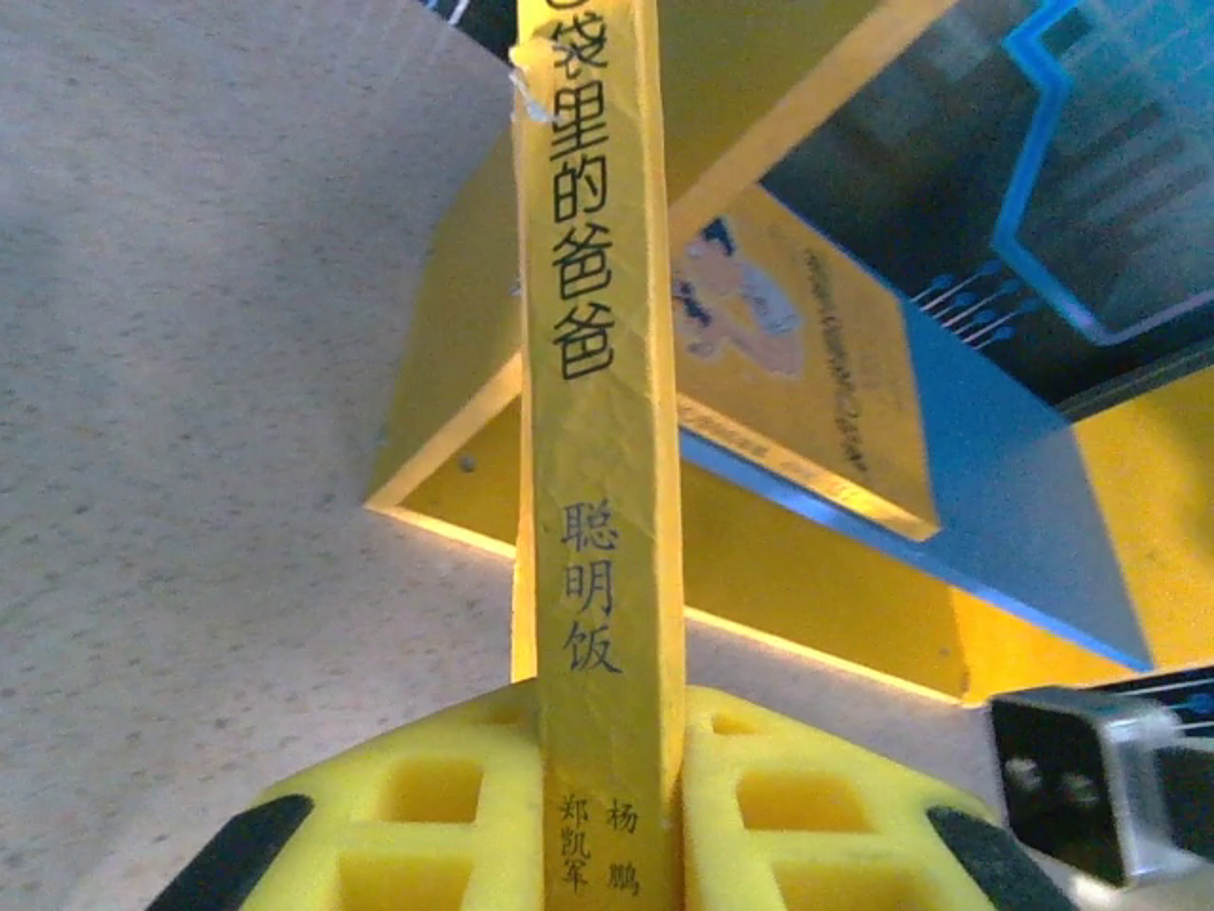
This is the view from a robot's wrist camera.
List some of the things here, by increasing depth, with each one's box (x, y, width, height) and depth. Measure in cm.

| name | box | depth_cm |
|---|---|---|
| yellow wooden shelf | [368, 0, 846, 700] | 18.5 |
| blue board | [681, 306, 470, 364] | 44.7 |
| blue board | [763, 0, 451, 416] | 62.9 |

